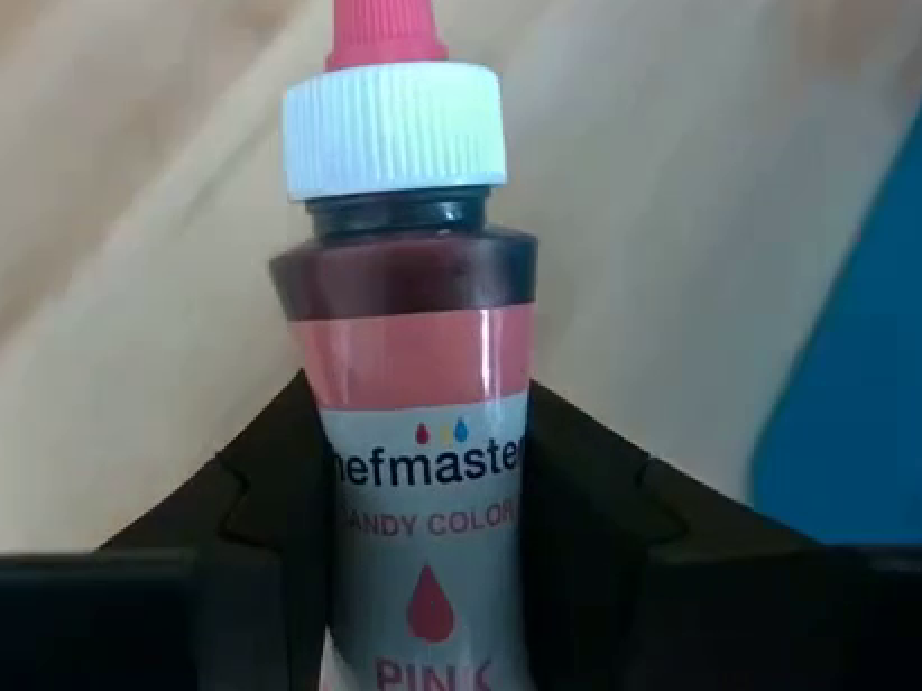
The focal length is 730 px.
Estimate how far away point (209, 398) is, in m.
0.145
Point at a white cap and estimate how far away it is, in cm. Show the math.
Pixel: (395, 122)
Edges: (284, 136), (501, 120)
Size in the image = sqrt((501 - 284)^2 + (136 - 120)^2) = 218 px
Physical size ≈ 2.5 cm
Distance = focal length * physical size / size in the image = 730 * 2.5 / 218 = 8.4 cm
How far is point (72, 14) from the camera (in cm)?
16.3
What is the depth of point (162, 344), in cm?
14.7
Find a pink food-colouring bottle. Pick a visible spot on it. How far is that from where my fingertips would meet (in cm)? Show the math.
Where the fingertips would meet: pixel (427, 406), depth ≈ 10.9 cm
Pink food-colouring bottle: pixel (407, 286), depth ≈ 7.6 cm
Forward = object depth - fingertip depth = 7.6 - 10.9 = -3.3 cm
Right of the fingertips ≈ -0.5 cm
Down from the fingertips ≈ -1.8 cm
Distance = sqrt(forward^2 + right^2 + down^2) = sqrt((-3.3)^2 + (-0.5)^2 + (-1.8)^2) = 3.8 cm
